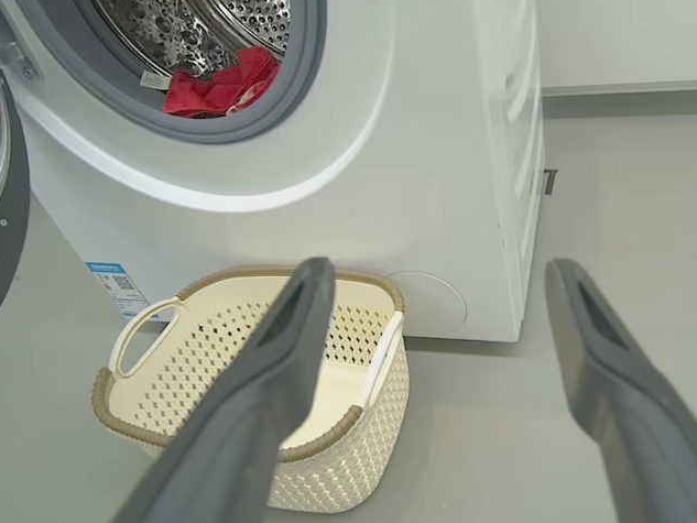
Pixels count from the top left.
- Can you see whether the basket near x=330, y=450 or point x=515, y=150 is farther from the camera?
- point x=515, y=150
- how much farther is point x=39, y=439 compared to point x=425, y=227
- 19.1 cm
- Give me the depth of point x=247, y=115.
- 57.1 cm
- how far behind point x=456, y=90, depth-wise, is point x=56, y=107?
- 18.7 cm
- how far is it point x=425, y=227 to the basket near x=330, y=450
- 24.2 cm
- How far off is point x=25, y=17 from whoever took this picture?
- 58.7 cm
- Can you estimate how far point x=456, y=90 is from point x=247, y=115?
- 22.2 cm
